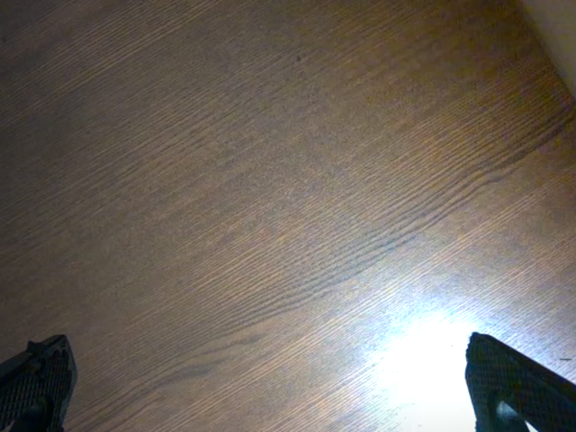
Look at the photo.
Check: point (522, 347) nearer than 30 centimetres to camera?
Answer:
no
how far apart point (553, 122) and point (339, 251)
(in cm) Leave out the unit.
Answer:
23.8
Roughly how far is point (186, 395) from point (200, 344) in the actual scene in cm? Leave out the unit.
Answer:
4.4
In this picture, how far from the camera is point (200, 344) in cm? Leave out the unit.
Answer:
33.2
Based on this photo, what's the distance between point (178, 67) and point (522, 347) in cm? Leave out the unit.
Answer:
40.0
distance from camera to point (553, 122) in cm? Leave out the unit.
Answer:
38.0
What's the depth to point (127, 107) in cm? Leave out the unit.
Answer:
33.6
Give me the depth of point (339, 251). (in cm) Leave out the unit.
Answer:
35.0
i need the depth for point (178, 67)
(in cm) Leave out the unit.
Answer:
34.3
